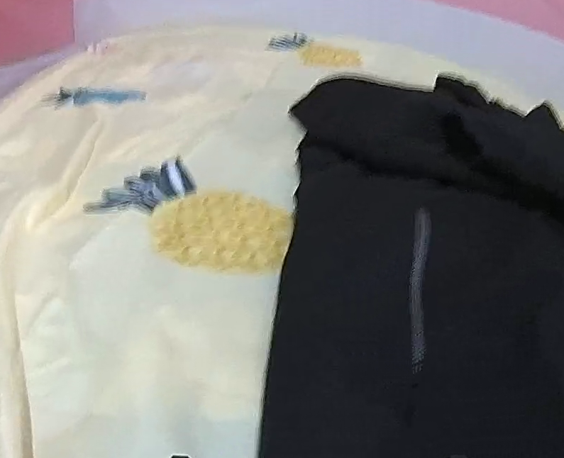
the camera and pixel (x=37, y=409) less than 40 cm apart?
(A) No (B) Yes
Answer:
B
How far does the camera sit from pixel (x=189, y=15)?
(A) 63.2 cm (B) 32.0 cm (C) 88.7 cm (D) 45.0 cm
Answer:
C
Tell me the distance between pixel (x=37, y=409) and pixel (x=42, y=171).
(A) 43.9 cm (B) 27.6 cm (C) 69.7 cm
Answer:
B
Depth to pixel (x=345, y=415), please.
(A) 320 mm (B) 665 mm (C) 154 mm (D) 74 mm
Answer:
C
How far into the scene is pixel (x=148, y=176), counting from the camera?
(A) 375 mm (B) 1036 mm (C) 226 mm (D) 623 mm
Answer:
A
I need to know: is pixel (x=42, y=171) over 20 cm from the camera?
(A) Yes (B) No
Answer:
A
